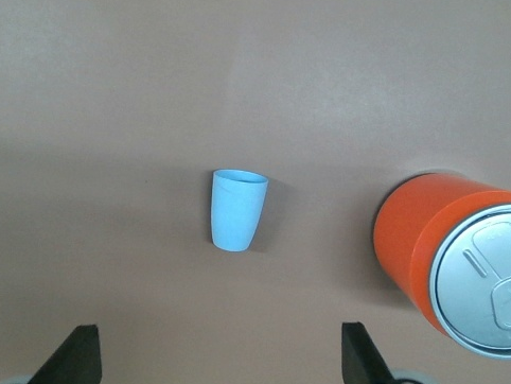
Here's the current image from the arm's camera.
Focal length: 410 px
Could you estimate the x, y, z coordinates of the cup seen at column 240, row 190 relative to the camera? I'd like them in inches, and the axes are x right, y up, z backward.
-0.5, -0.5, -22.0
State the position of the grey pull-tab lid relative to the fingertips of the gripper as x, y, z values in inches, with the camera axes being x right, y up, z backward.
10.8, -1.2, -9.8
